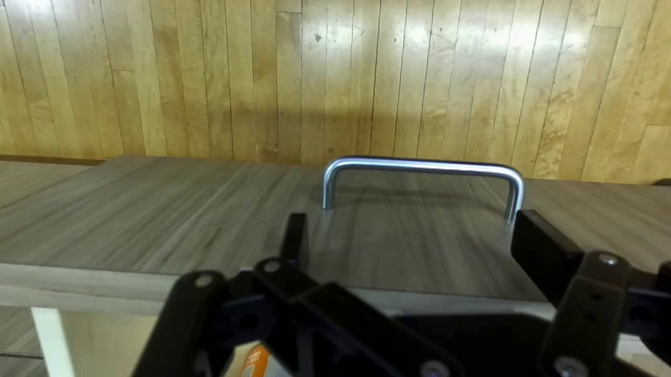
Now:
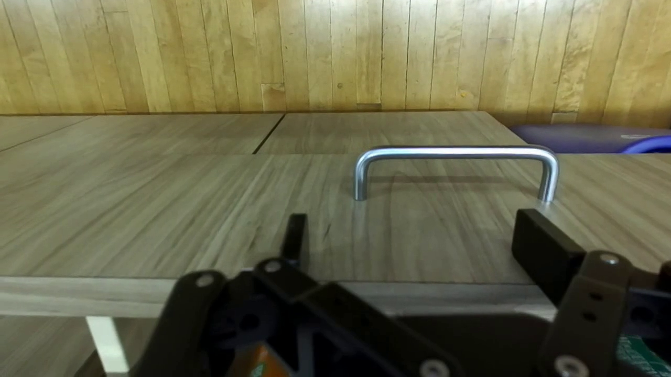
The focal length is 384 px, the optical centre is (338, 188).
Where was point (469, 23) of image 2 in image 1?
[454, 103]
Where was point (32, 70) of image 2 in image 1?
[37, 116]
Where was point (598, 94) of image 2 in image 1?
[572, 174]
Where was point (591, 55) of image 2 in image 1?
[566, 139]
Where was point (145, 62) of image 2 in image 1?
[147, 116]
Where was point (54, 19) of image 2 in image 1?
[64, 72]
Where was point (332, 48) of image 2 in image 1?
[325, 117]
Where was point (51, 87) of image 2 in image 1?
[53, 133]
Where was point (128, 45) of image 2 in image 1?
[131, 100]
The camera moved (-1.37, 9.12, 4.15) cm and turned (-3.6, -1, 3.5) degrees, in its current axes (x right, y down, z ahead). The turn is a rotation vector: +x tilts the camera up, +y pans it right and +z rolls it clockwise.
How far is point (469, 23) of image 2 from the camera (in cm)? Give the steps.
In image 1: (454, 103)
Lens distortion: small
With the camera's turn undone = (454, 103) rotated by (3.6, 1, -3.5) degrees = (457, 69)
Shift in y = 69 - 23 = 46 px
Pixels from centre = 69 - 188 = -119 px
Depth = (focal length · move down - pixels from centre · move ahead) / shift = (384 · 9.12 - (-119) · 4.15) / 46 = (3502.08 - (-493.85)) / 46 = 3995.93 / 46 = 86.9 cm
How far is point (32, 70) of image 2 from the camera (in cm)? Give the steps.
In image 1: (37, 116)
Lens distortion: small
With the camera's turn undone = (37, 116) rotated by (3.6, 1, -3.5) degrees = (40, 110)
Shift in y = 110 - 70 = 40 px
Pixels from centre = 110 - 188 = -78 px
Depth = (focal length · move down - pixels from centre · move ahead) / shift = (384 · 9.12 - (-78) · 4.15) / 40 = (3502.08 - (-323.7)) / 40 = 3825.78 / 40 = 95.6 cm
